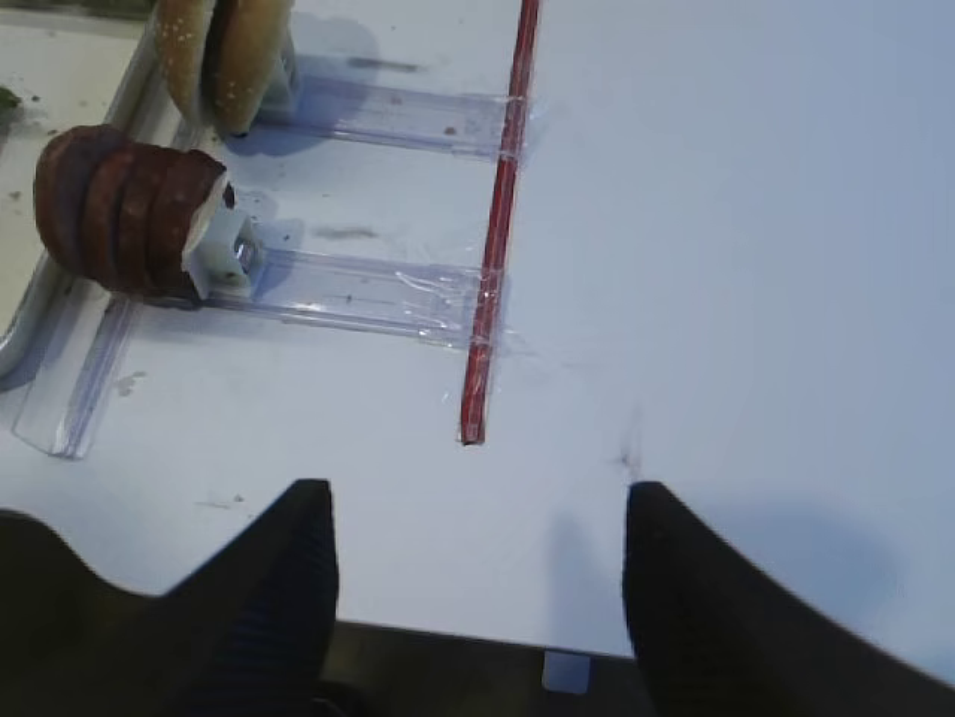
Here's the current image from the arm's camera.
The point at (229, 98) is 4.9 centimetres above the tabletop.
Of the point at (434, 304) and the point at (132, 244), the point at (434, 304) is lower.
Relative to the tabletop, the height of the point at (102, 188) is 6.4 centimetres.
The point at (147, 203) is 5.9 centimetres above the tabletop.
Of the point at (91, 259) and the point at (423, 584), the point at (91, 259) is higher.
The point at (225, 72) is 6.0 centimetres above the tabletop.
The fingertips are 18.3 centimetres off the tabletop.
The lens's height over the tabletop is 30.5 centimetres.
